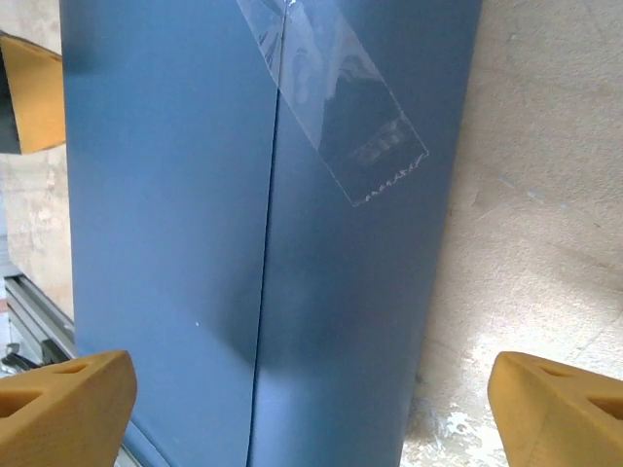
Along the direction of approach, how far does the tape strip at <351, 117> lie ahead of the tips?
0.018 metres
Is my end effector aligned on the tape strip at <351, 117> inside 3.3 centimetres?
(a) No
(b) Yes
(a)
